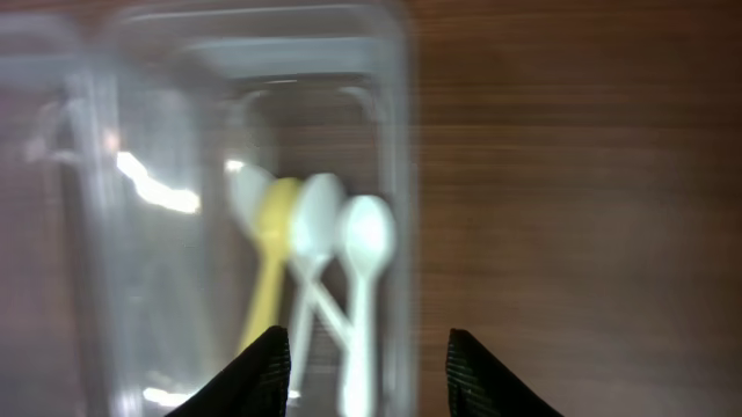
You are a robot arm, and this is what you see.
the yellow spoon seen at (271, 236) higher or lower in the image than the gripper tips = Higher
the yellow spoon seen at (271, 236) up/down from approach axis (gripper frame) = Down by 54 millimetres
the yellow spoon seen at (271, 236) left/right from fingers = Left by 66 millimetres
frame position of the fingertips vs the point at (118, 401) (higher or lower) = Higher
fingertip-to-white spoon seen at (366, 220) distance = 157 millimetres
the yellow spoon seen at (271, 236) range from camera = 257 millimetres
